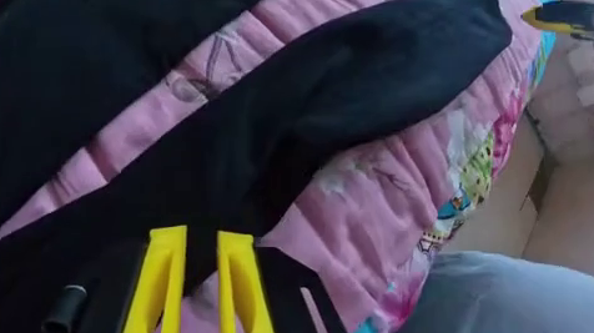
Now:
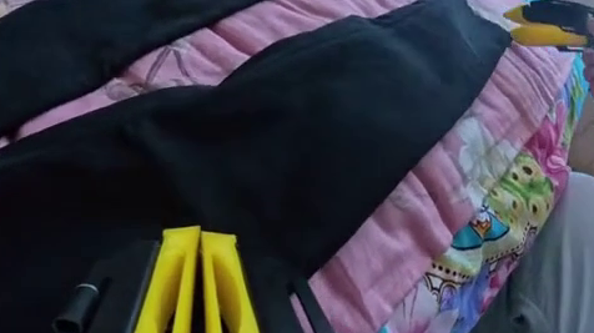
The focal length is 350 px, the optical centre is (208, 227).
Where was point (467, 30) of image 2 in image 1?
[460, 12]
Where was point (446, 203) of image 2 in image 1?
[435, 187]
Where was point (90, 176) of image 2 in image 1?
[198, 193]
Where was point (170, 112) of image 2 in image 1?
[250, 126]
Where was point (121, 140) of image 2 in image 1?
[217, 157]
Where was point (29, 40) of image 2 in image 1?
[73, 24]
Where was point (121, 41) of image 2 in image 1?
[170, 25]
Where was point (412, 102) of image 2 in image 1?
[418, 100]
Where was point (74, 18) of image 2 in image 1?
out of view
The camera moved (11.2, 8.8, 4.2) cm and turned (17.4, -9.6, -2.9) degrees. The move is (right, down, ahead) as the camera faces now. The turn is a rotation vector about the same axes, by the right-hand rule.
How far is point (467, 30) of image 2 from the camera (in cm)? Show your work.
In image 1: (460, 12)
Lens distortion: too large to triangulate
Depth by eye ≈ 36.7 cm
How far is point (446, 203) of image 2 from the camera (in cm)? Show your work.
In image 1: (435, 187)
Lens distortion: too large to triangulate
Depth by eye ≈ 25.1 cm
